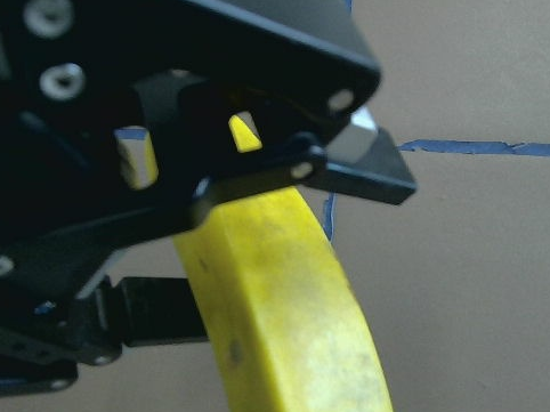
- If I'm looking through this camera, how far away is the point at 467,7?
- Roughly 43.0 centimetres.
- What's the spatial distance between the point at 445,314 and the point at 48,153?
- The distance is about 31.6 centimetres.
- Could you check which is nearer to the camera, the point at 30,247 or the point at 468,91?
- Going with the point at 30,247.
